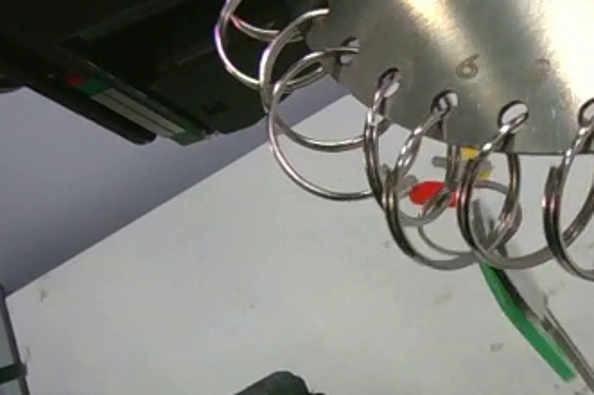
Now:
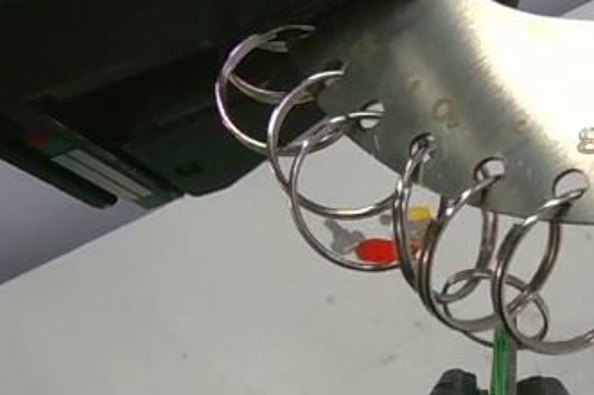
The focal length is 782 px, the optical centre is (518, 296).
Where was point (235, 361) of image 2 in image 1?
[300, 309]
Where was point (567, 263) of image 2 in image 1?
out of view
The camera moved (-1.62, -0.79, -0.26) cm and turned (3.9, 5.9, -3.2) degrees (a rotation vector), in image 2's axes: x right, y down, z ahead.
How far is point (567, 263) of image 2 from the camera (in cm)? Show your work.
Match in image 1: out of view, so can't triangulate
Depth by eye: about 50.8 cm
